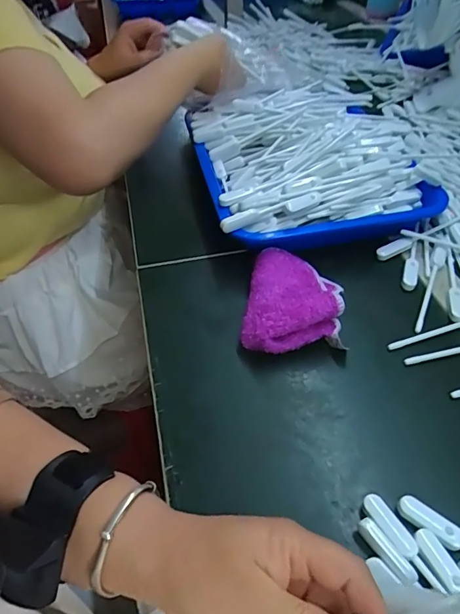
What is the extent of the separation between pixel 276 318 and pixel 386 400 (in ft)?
0.38

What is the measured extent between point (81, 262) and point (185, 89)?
11.57 inches

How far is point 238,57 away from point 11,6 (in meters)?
0.28

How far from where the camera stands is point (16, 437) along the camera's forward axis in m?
0.28

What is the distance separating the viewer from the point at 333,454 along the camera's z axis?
353mm

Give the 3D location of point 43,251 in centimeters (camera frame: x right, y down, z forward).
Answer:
(-28.0, -8.3, 68.3)

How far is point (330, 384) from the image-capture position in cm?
39.9

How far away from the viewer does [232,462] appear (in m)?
0.35

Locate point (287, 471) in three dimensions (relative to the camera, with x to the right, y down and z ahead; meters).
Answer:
(0.044, 0.123, 0.342)

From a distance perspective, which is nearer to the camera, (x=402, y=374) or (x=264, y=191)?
(x=402, y=374)

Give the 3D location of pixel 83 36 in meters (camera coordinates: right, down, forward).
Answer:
(-0.352, -0.650, 1.096)

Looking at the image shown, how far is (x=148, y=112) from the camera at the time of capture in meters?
0.50

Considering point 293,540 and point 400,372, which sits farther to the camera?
point 400,372

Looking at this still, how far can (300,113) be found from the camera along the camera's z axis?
609 millimetres

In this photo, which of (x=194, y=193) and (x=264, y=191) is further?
(x=194, y=193)

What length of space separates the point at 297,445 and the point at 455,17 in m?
0.64

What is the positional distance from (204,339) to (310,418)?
0.413 feet

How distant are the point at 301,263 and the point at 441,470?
0.23 metres

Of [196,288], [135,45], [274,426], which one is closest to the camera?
[274,426]

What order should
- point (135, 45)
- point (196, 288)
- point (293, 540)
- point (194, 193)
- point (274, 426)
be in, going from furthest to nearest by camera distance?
point (194, 193) → point (135, 45) → point (196, 288) → point (274, 426) → point (293, 540)

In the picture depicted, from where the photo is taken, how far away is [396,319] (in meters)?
0.45

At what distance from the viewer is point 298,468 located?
0.34 meters

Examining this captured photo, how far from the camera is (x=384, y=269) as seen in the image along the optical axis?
50.3 centimetres
